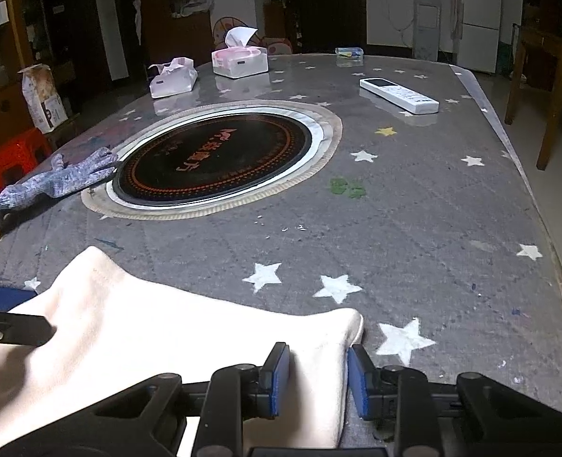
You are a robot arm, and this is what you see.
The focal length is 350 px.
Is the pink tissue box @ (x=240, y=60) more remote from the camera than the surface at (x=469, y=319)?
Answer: yes
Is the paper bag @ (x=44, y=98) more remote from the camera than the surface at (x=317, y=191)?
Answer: yes
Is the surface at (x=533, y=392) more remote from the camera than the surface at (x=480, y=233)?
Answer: no
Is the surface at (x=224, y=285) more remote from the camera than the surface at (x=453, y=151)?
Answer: no
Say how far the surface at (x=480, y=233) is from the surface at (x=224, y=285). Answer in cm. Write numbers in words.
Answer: nineteen centimetres
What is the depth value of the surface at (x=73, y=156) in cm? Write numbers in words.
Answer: forty-seven centimetres
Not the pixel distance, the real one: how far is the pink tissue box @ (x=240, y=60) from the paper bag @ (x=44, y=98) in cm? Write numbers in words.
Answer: one hundred seventy-eight centimetres
